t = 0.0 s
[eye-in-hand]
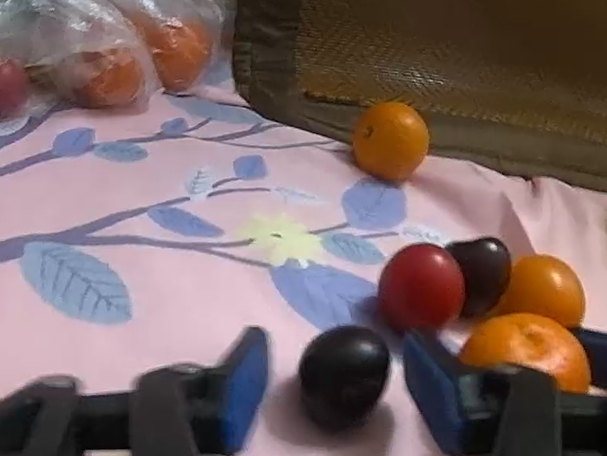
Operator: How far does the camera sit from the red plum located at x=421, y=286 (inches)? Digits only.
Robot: 7.1
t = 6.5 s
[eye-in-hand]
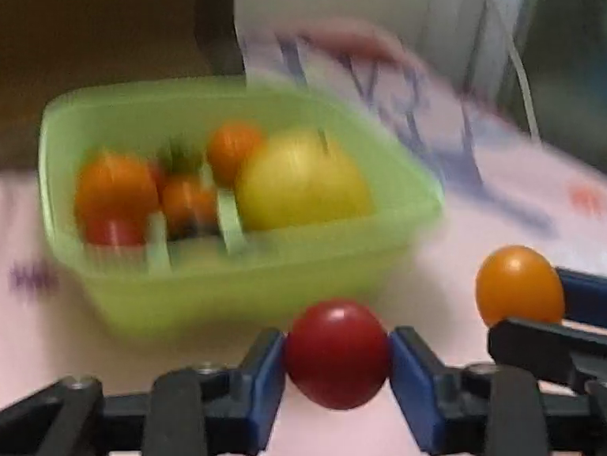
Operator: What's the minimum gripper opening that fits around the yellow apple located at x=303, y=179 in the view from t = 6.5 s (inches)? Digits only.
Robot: 2.3
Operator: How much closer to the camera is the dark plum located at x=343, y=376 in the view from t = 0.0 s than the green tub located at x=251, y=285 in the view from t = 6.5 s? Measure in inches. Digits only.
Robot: 3.0
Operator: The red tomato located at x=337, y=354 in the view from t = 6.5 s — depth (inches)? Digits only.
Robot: 5.4
